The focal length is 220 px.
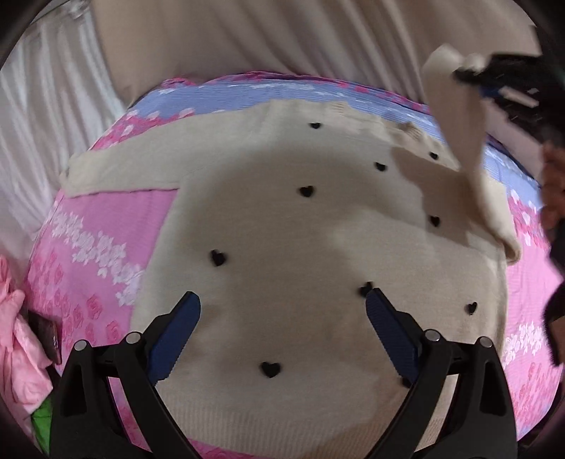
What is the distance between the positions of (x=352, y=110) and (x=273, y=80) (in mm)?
222

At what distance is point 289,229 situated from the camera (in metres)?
0.254

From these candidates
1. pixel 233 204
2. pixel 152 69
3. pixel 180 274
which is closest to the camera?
pixel 180 274

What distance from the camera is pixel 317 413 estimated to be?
163mm

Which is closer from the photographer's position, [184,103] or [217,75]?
[184,103]

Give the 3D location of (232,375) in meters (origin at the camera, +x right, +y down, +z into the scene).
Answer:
(-0.050, 0.147, 0.182)

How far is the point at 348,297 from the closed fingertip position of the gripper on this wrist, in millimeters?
115

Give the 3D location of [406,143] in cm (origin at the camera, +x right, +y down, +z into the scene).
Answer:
(22.2, -15.6, 31.8)

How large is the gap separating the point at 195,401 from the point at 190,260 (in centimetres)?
16.5

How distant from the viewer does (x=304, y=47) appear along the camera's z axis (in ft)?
1.199

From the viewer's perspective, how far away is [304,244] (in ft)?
0.804

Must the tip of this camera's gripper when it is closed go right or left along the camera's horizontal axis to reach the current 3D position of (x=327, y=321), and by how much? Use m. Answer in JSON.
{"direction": "right", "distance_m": 0.047}

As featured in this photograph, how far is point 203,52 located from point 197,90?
4.95 inches

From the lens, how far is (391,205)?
10.50 inches

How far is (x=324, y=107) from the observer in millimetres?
340

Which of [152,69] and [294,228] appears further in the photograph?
[152,69]

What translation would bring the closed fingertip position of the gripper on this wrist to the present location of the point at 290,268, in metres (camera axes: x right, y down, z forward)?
(0.010, 0.005, 0.101)

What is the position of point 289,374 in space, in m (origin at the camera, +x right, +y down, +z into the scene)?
(0.008, 0.142, 0.182)

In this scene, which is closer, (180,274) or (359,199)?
(180,274)

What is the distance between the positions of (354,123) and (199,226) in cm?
30.3

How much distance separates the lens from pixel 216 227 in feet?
0.846

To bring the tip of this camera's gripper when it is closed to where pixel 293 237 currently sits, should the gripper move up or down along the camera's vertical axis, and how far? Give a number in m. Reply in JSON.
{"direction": "up", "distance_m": 0.027}

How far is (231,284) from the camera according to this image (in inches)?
8.89

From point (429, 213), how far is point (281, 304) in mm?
236

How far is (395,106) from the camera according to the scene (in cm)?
37.9

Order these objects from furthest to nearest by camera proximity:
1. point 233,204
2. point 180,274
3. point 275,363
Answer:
1. point 233,204
2. point 180,274
3. point 275,363

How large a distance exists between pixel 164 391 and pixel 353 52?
663 mm
